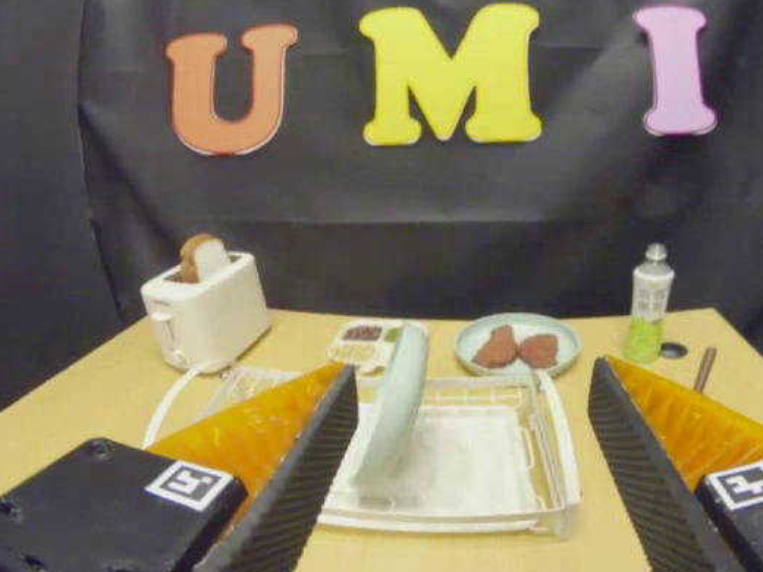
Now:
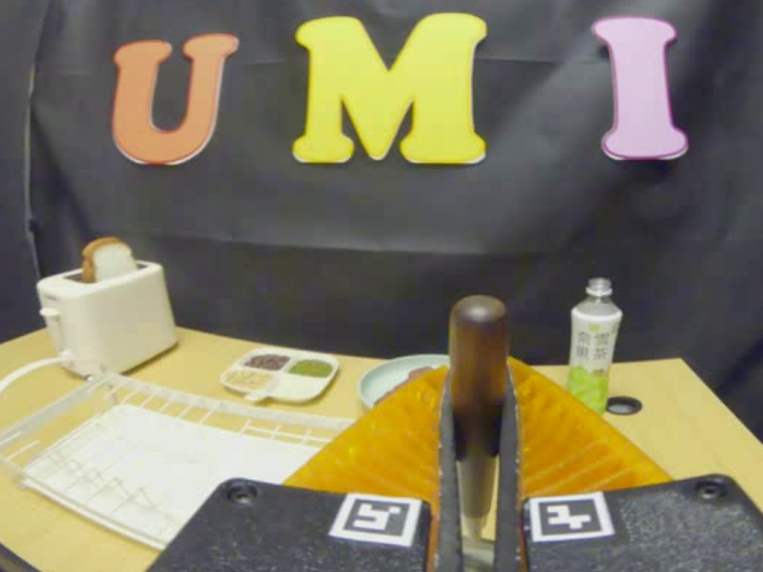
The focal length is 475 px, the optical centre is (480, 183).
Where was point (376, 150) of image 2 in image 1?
[443, 131]
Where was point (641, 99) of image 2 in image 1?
[677, 81]
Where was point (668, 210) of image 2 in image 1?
[698, 177]
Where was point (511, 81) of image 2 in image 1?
[560, 65]
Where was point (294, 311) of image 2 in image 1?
[373, 281]
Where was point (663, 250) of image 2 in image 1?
[694, 212]
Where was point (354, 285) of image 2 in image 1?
[429, 254]
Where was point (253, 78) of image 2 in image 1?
[315, 68]
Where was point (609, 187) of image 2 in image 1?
[648, 158]
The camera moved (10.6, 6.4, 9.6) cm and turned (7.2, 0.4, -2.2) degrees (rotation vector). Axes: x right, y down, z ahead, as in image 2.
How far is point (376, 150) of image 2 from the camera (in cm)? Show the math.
In image 1: (443, 131)
Lens distortion: too large to triangulate
Depth ≈ 79.8 cm
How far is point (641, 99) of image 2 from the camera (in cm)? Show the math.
In image 1: (677, 81)
Lens distortion: too large to triangulate
Depth ≈ 81.7 cm
